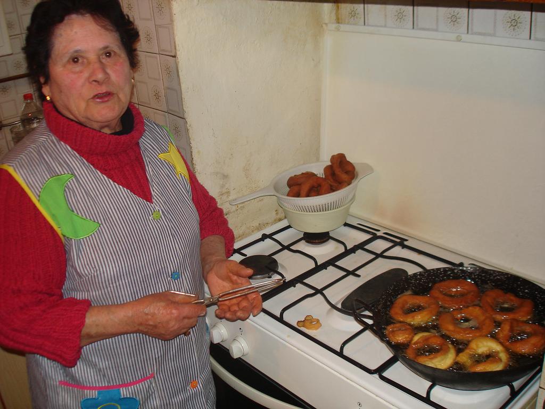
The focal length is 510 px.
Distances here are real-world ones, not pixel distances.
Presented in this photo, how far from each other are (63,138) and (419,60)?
0.83 metres

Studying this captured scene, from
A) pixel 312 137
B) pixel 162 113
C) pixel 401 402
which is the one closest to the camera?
pixel 401 402

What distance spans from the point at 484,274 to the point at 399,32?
60 centimetres

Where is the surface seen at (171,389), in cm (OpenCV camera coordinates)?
(-20, 37, 100)

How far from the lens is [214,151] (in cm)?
129

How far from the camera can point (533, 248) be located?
1.15 meters

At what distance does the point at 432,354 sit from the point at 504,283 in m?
0.29

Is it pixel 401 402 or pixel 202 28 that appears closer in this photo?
pixel 401 402

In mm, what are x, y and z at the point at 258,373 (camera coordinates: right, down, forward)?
(-31, 368, 1105)

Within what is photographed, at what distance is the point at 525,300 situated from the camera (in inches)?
38.6

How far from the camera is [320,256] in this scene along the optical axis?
130 cm

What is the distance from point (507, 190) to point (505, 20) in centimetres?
37

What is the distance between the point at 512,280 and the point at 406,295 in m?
0.22

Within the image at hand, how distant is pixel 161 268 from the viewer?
0.95m

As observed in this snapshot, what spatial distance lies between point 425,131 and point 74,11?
0.84m

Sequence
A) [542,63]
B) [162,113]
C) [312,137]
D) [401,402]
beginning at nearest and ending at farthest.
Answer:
[401,402] < [542,63] < [162,113] < [312,137]

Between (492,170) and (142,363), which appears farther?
(492,170)

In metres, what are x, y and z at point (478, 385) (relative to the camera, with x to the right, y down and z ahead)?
(0.33, 0.29, 0.82)

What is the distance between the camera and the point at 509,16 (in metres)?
1.04

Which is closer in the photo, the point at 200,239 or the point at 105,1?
the point at 105,1

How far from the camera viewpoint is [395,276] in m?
1.13

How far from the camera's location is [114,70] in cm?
93

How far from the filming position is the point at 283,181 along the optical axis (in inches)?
55.1
